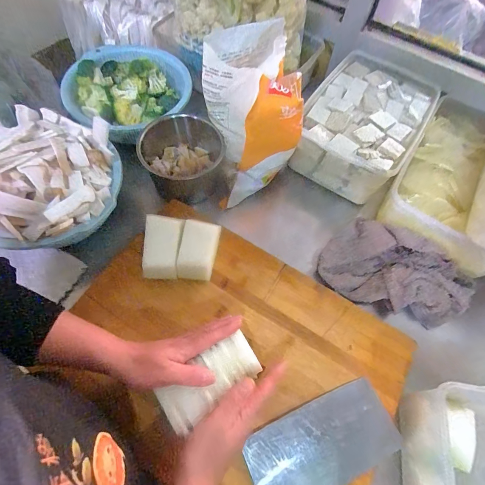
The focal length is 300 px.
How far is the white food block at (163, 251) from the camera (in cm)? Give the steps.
Edge pixels: (166, 216), (157, 279)
Physical size ≈ 9.2 cm
Size in pixels = √((166 - 157)² + (279 - 216)²) = 64 px
Depth = focal length · physical size / size in pixels = 300 · 9.2 / 64 = 43.1 cm
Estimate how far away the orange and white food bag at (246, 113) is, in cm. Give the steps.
Edge pixels: (230, 27), (264, 187)
Physical size ≈ 25.5 cm
Size in pixels = √((264 - 230)² + (187 - 27)²) = 164 px
Depth = focal length · physical size / size in pixels = 300 · 25.5 / 164 = 46.6 cm
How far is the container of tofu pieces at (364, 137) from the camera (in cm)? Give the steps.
Edge pixels: (394, 64), (323, 187)
Physical size ≈ 26.8 cm
Size in pixels = √((394 - 323)² + (187 - 64)²) = 142 px
Depth = focal length · physical size / size in pixels = 300 · 26.8 / 142 = 56.6 cm
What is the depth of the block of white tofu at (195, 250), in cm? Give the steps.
Edge pixels: (203, 222), (192, 280)
Physical size ≈ 8.6 cm
Size in pixels = √((203 - 192)² + (280 - 222)²) = 59 px
Depth = focal length · physical size / size in pixels = 300 · 8.6 / 59 = 43.7 cm
